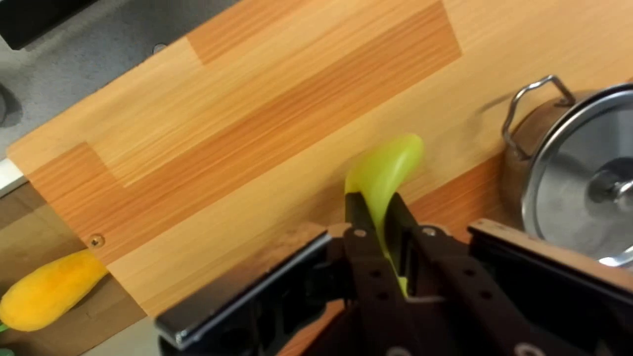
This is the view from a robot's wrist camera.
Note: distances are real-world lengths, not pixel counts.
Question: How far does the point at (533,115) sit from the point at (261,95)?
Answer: 14.0 centimetres

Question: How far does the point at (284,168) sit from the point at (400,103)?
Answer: 7.0 centimetres

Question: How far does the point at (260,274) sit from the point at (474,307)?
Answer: 5.6 centimetres

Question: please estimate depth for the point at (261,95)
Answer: 18.1 centimetres

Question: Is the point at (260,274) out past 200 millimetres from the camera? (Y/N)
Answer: N

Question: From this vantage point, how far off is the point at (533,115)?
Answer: 18.8 centimetres

